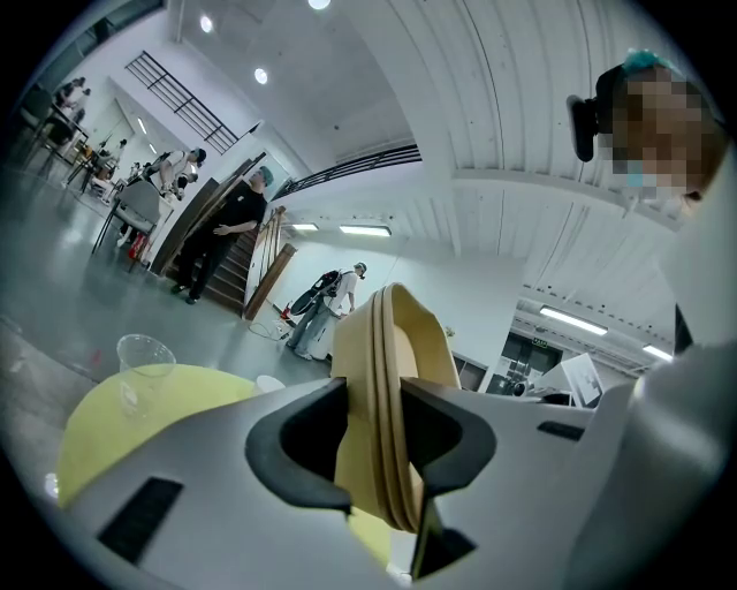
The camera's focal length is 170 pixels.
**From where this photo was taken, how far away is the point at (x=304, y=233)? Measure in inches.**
201

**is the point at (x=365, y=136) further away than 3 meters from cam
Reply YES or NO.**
YES.

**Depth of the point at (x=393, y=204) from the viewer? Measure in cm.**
244

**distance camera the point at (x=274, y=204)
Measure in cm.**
441

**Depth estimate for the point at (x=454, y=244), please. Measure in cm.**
220

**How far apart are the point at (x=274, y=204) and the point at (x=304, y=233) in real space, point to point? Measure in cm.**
125

